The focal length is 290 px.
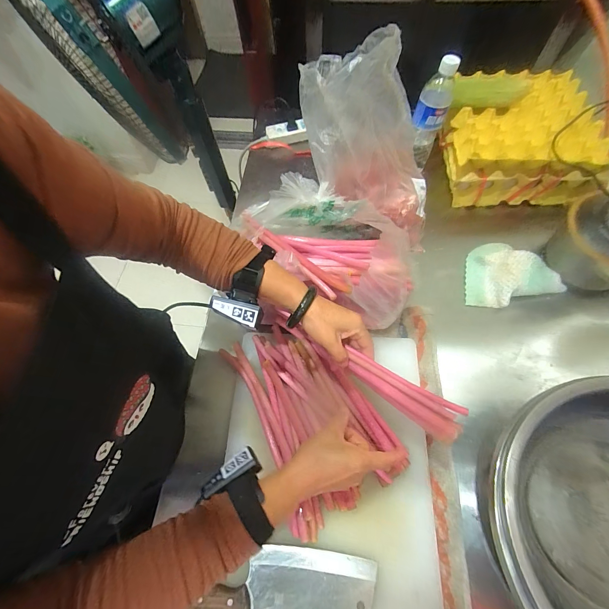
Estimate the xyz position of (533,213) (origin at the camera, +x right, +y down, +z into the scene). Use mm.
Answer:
(520, -205, 667)

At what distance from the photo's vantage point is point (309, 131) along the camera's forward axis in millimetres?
536

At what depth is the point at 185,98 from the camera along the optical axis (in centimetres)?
77.5

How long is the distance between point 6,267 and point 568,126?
89.0 cm

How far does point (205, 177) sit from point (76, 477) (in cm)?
95.1

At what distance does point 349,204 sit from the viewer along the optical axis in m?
0.537

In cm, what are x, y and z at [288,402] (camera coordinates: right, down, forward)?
(-2.6, 16.1, 46.9)

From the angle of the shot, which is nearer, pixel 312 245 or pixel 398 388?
pixel 398 388

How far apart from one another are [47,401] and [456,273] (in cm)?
65.7

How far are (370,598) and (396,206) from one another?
618 mm

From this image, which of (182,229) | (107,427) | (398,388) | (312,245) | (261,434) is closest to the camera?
(107,427)

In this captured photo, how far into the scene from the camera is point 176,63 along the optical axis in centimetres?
73.7

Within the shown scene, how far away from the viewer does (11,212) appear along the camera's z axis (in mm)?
192

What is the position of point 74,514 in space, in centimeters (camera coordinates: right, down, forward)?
(-19.7, 18.1, 24.1)

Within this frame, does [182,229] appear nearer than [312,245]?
Yes

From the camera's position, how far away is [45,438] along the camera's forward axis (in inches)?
8.53

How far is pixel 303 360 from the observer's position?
0.500 m

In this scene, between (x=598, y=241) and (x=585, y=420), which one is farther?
(x=598, y=241)

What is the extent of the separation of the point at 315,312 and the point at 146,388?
8.32 inches

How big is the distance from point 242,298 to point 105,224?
171 mm

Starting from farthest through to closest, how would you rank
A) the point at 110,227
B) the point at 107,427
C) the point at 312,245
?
the point at 312,245 → the point at 110,227 → the point at 107,427

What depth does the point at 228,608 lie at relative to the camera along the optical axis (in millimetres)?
357

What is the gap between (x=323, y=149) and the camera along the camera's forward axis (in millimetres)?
524
